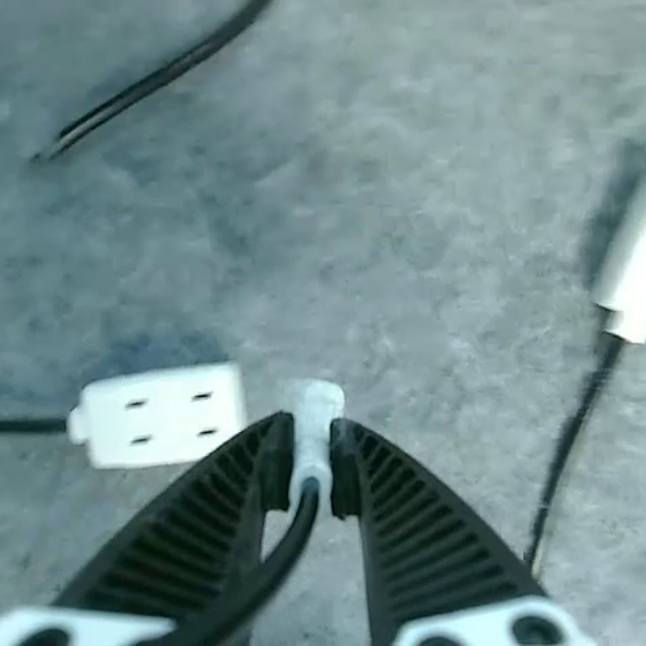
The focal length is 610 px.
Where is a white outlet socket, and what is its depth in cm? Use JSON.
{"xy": [159, 413], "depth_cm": 19.6}
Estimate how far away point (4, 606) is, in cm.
20.9
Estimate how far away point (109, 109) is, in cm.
20.8
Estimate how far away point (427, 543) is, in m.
0.09
